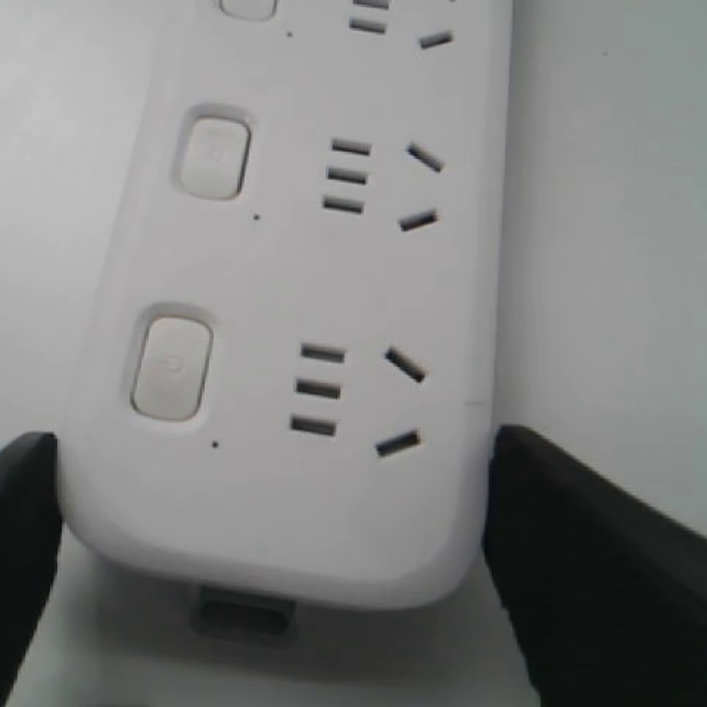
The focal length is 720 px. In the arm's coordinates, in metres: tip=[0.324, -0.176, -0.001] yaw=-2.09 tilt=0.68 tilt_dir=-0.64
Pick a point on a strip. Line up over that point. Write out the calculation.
Strip: pixel (285, 488)
Going straight down, the gripper lands at: (276, 514)
Gap right in the image ≈ 0.000 m
Gap up in the image ≈ 0.004 m
Image right, in the arm's axes = (cos(yaw), sin(yaw)) = (cos(-2.09), sin(-2.09)) = (-0.496, -0.868)
Image up, in the arm's axes = (-sin(yaw), cos(yaw)) = (0.868, -0.496)
Move = gap right × image right + gap up × image up = 0.000 × (-0.496, -0.868) + 0.004 × (0.868, -0.496) = (0.003, -0.002) m
Target = tip + move = (0.324, -0.176) + (0.003, -0.002) = (0.327, -0.178) m
Length of the move = √(0.003² + (-0.002)²) = 0.004 m
Already lined up (within 0.02 m)? 0.004 < 0.02, so yes
